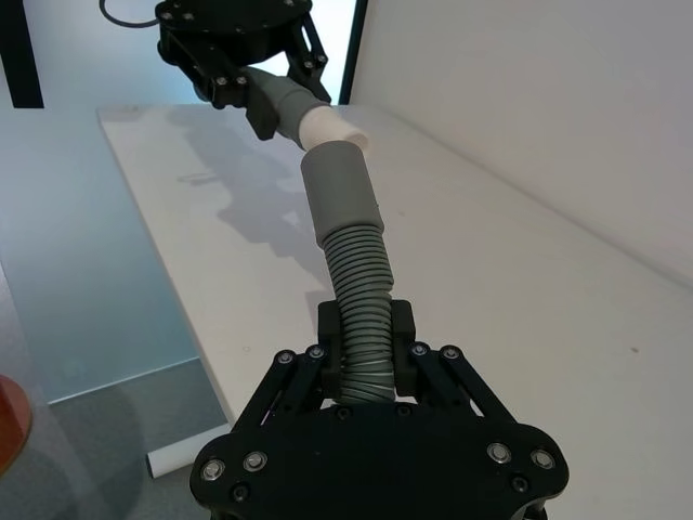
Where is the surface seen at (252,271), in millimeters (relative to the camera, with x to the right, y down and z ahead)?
(-86, 11, 383)

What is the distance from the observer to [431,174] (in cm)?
64.5

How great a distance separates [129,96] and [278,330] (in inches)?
29.35

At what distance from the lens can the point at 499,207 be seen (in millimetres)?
583

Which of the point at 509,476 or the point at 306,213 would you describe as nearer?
the point at 509,476

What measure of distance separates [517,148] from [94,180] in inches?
33.82

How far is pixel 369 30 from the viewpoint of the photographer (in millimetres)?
988

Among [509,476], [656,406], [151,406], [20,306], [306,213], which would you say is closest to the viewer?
[509,476]

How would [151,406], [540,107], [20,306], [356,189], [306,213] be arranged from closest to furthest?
[356,189], [306,213], [540,107], [20,306], [151,406]

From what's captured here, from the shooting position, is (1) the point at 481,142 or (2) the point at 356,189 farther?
(1) the point at 481,142

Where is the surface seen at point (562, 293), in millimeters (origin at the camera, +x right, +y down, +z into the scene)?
(223, 35, 441)

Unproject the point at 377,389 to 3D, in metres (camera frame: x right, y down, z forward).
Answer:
(0.010, 0.046, 0.151)

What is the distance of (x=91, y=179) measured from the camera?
0.914 m

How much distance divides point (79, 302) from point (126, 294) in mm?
113

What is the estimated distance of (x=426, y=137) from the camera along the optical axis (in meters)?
0.788

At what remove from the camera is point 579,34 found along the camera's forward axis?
22.57 inches

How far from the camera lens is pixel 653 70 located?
0.511m

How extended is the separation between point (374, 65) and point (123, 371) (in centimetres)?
121.2

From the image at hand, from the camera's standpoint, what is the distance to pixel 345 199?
0.592 feet

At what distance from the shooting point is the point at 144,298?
4.007ft

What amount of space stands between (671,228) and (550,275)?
0.204 m

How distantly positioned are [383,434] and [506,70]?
0.715 m

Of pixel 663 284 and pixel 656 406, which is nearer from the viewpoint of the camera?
pixel 656 406
